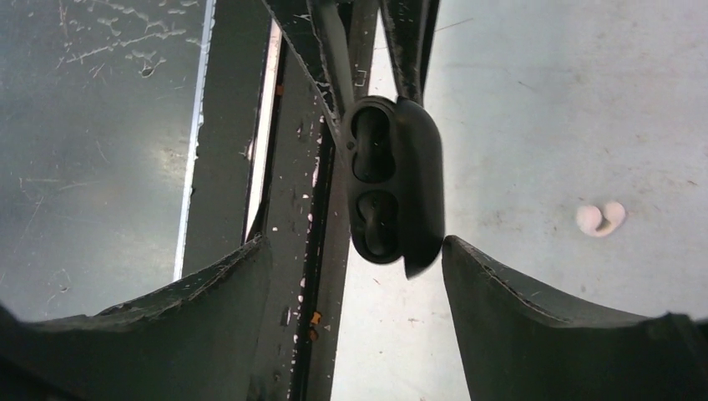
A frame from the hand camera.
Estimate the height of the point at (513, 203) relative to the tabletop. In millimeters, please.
0
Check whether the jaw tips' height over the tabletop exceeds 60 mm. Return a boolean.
true
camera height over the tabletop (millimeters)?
274
